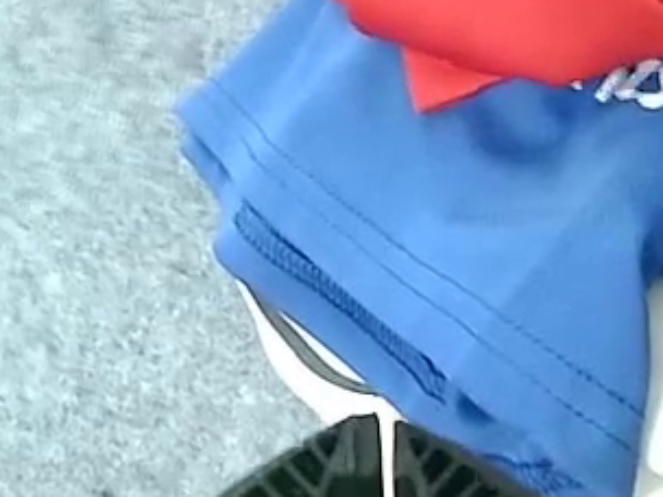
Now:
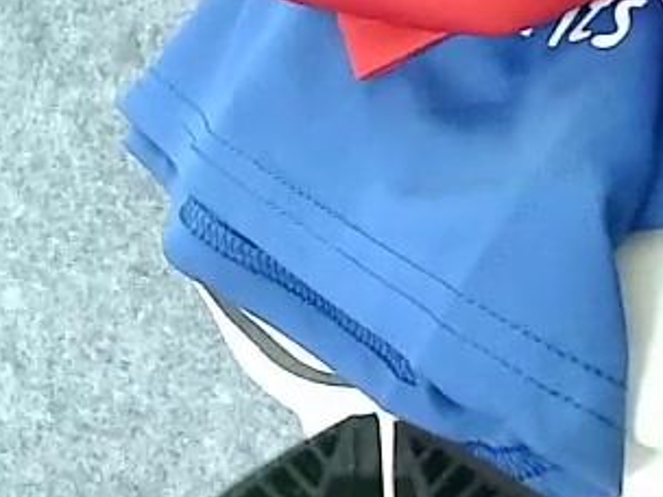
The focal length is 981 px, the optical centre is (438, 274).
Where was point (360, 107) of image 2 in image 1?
[416, 136]
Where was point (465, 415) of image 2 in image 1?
[489, 427]
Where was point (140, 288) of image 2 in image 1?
[177, 286]
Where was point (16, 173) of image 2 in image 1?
[69, 164]
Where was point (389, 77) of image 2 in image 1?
[446, 112]
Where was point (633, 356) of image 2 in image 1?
[653, 389]
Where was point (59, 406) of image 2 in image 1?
[87, 391]
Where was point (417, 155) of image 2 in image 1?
[465, 187]
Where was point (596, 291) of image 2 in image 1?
[626, 324]
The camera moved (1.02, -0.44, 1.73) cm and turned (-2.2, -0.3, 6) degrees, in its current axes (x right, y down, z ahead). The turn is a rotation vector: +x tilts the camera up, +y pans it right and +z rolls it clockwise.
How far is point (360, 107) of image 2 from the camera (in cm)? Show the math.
In image 1: (416, 136)
Lens distortion: small
Without the rotation = (416, 136) rotated by (2.2, 0.3, -6) degrees = (405, 100)
Parallax in x = 405 - 360 = 45 px
Pixels from centre = 405 - 438 = -33 px
Depth = (focal length * move right - pixels from centre * move ahead) / parallax = (981 * 1.02 - (-33) * 1.73) / 45 = (1000.62 - (-57.09)) / 45 = 1057.71 / 45 = 23.5 cm
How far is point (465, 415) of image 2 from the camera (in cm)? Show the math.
In image 1: (489, 427)
Lens distortion: small
Without the rotation = (489, 427) rotated by (2.2, 0.3, -6) degrees = (508, 382)
Parallax in x = 508 - 465 = 43 px
Pixels from centre = 508 - 438 = 70 px
Depth = (focal length * move right - pixels from centre * move ahead) / parallax = (981 * 1.02 - 70 * 1.73) / 43 = (1000.62 - 121.1) / 43 = 879.52 / 43 = 20.5 cm
